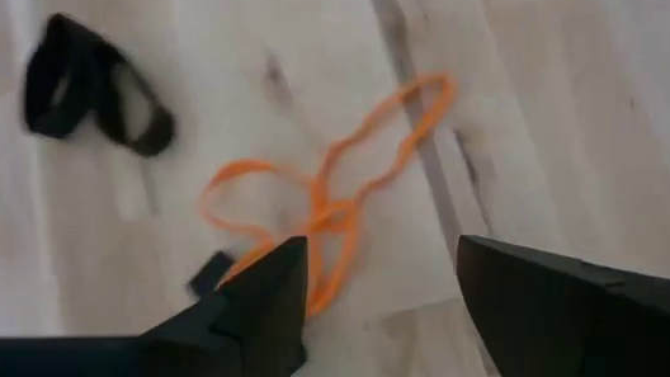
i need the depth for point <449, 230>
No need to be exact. Roughly 16 cm.
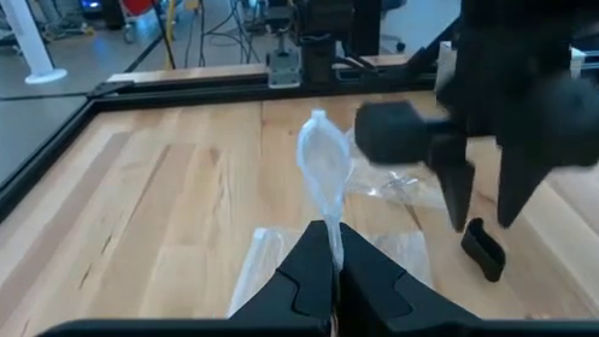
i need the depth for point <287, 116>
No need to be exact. Roughly 58 cm.
